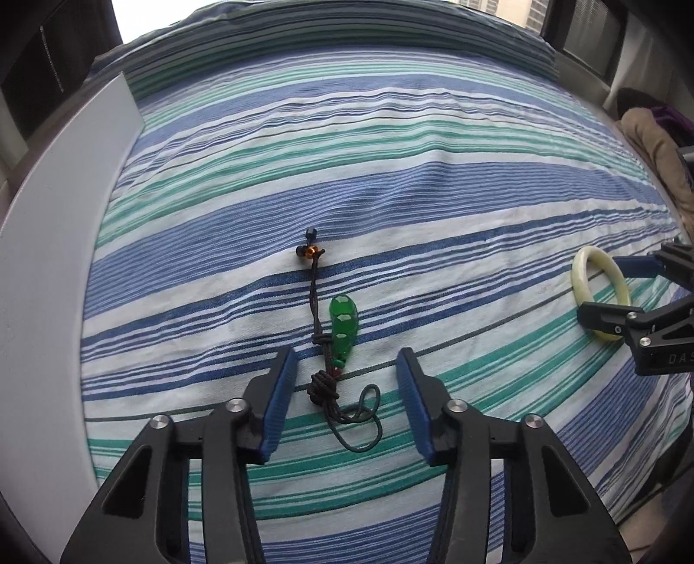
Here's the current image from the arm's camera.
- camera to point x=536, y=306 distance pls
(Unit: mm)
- ~133mm.
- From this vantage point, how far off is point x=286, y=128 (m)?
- ~0.204m.
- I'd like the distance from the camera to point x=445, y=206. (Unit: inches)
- ~6.5in.
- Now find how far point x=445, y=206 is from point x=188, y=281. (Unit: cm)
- ~16.9cm.
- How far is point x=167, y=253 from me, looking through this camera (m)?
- ~0.148m.
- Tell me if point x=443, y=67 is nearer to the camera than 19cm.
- No.
